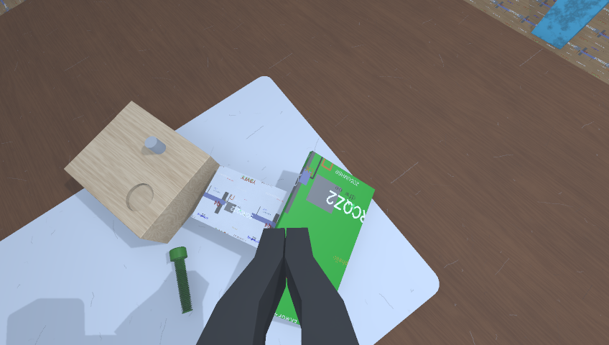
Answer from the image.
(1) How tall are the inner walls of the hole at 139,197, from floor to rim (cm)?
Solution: 0.4 cm.
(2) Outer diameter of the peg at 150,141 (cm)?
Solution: 1.2 cm.
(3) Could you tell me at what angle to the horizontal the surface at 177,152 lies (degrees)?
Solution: 0 degrees.
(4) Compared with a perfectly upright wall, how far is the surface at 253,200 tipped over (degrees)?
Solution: 90 degrees.
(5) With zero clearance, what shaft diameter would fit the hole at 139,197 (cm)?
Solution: 2.7 cm.
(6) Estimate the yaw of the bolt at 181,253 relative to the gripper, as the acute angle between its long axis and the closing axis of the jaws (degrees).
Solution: 72 degrees.
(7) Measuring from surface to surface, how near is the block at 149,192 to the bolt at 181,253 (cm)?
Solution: 1.3 cm.
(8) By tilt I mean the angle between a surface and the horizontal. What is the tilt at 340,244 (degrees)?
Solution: 33 degrees.
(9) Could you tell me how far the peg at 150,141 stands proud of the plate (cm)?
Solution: 1.5 cm.
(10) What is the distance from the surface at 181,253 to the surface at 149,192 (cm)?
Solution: 6.5 cm.
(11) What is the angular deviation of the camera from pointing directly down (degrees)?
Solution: 21 degrees.
